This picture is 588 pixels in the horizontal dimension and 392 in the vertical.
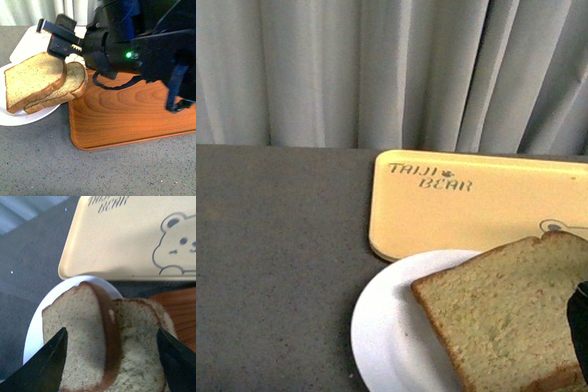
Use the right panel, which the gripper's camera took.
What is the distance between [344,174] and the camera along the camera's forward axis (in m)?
0.63

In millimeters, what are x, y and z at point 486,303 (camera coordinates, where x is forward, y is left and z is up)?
(372, -70, -81)

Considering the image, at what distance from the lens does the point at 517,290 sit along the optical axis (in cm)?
37.9

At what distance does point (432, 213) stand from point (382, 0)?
10.25 inches

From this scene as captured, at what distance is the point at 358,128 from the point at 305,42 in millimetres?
153

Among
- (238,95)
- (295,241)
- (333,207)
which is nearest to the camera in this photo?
(295,241)

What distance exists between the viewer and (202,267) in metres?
0.45

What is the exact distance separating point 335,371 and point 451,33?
17.09 inches

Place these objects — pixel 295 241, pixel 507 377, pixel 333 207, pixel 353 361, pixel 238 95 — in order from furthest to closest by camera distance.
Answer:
pixel 238 95 > pixel 333 207 > pixel 295 241 > pixel 353 361 > pixel 507 377

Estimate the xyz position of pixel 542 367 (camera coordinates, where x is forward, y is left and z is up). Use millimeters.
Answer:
(329, -98, -114)

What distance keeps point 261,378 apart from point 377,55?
0.42 metres

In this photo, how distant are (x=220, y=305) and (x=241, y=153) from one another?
0.31 metres

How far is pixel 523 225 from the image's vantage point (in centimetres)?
55.7

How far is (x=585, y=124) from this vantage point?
0.73 meters

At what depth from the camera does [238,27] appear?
598 millimetres

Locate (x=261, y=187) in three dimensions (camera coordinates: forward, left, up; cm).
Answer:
(59.0, 16.7, 1.0)

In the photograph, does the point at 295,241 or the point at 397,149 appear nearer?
the point at 295,241

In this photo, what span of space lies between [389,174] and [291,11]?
0.785 ft

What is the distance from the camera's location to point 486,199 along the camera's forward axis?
1.949ft

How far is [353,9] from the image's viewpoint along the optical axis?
0.60 m

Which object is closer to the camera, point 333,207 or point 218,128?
point 333,207

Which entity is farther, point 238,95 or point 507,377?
point 238,95

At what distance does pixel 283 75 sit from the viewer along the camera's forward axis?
2.015 feet
